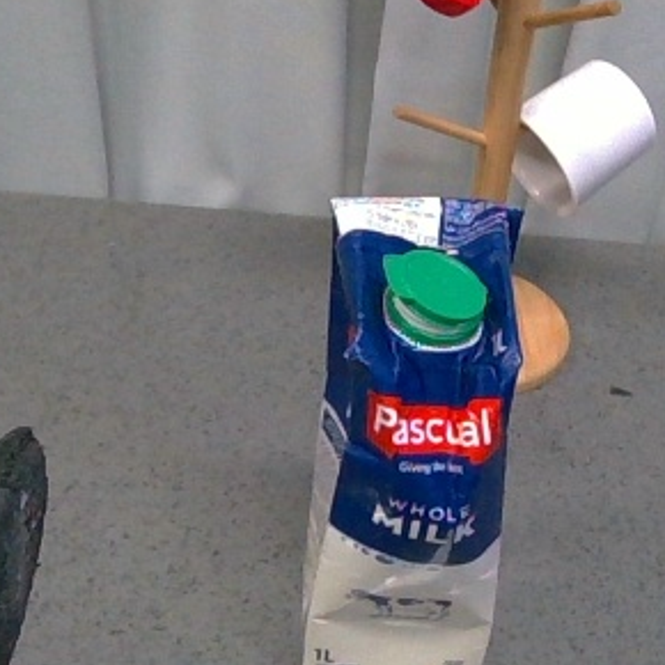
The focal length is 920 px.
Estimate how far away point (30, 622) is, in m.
0.399
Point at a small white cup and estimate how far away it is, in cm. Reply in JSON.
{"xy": [583, 127], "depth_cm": 51.0}
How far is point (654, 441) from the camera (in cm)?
52.4
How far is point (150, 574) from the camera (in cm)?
42.4
